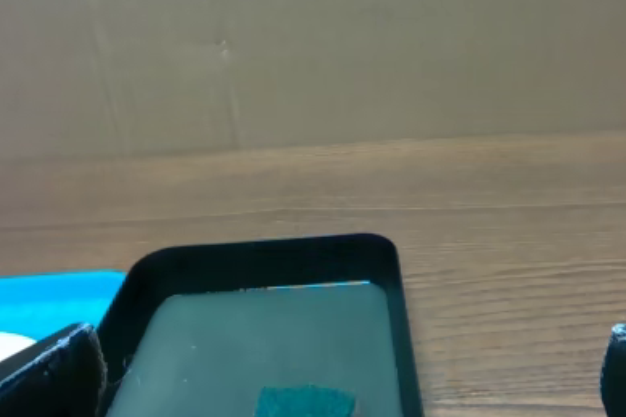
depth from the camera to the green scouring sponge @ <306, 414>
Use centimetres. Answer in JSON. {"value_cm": 26.0}
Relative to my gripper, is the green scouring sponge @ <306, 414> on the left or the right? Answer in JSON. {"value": "left"}
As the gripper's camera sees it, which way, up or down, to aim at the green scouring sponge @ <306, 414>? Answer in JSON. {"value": "down"}
